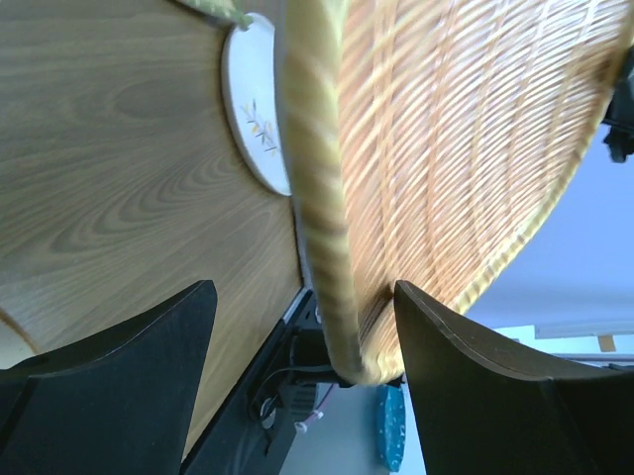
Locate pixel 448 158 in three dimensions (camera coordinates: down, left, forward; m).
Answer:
(-0.032, -0.050, 0.149)

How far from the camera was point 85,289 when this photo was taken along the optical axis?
9.13 inches

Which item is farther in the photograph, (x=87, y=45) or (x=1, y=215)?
(x=87, y=45)

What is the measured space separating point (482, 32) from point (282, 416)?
416 mm

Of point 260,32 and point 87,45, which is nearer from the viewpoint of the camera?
point 87,45

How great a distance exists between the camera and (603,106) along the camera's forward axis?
196 mm

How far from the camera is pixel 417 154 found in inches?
5.29

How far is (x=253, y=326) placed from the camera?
0.405 m

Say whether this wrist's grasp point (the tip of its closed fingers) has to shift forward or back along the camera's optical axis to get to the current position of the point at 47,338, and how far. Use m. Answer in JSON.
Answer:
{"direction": "forward", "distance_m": 0.059}

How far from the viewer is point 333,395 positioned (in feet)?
1.926

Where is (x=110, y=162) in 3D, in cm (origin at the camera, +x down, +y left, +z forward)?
(-5.3, 13.9, 25.6)

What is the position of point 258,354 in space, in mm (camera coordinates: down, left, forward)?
(120, 66, 413)

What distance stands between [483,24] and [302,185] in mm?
100

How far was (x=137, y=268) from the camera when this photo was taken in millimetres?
270

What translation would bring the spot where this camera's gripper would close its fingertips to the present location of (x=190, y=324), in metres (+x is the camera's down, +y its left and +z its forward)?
(0.007, 0.034, -0.027)

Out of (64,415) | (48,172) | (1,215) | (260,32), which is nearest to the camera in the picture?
(64,415)

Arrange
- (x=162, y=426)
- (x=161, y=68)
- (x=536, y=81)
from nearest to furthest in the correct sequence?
(x=162, y=426) → (x=536, y=81) → (x=161, y=68)

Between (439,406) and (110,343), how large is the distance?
80 mm

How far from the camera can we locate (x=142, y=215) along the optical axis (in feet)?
0.911

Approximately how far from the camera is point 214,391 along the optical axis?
1.104ft

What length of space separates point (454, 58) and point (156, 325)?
124mm

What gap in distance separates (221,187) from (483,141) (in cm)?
26.5

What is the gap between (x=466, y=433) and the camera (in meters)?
0.078

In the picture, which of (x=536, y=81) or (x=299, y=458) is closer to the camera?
(x=536, y=81)

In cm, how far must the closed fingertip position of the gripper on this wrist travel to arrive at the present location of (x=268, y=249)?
30.6

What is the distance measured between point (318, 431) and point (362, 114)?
0.518 metres

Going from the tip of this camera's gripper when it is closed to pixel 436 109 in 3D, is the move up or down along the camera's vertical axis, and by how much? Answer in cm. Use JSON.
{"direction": "up", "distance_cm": 6.5}
